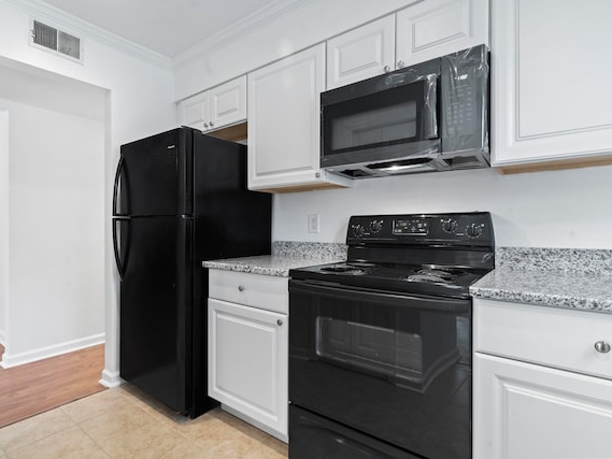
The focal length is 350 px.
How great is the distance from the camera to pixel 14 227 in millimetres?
2833

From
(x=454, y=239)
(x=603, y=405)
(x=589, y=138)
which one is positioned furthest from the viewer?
(x=454, y=239)

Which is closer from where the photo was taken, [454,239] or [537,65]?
[537,65]

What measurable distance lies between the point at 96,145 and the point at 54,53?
137cm

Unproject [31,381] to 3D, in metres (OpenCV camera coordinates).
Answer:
(-2.00, 1.10, 2.46)

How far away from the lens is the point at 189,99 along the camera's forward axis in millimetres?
2657

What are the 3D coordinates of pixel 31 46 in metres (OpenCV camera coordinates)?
(-1.63, -1.08, 2.01)

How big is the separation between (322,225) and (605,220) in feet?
4.41

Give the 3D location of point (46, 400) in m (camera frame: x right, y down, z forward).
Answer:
(-1.67, 1.10, 2.18)

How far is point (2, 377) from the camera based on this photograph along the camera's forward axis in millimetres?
2509

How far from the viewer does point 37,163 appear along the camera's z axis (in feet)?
9.74

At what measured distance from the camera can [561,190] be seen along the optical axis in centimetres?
150

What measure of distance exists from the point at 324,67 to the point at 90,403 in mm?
2447

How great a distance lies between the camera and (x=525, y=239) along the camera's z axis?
5.16ft

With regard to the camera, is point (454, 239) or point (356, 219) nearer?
point (454, 239)

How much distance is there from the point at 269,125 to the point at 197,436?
5.81 feet

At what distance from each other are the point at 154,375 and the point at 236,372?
0.59 m

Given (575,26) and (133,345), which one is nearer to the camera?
(575,26)

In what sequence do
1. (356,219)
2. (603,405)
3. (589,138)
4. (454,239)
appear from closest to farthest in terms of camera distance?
(603,405) < (589,138) < (454,239) < (356,219)

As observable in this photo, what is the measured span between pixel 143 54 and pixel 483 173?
2.45 meters

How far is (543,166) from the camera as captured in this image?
4.71 ft

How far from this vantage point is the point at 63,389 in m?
2.33

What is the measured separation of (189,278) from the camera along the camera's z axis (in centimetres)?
194
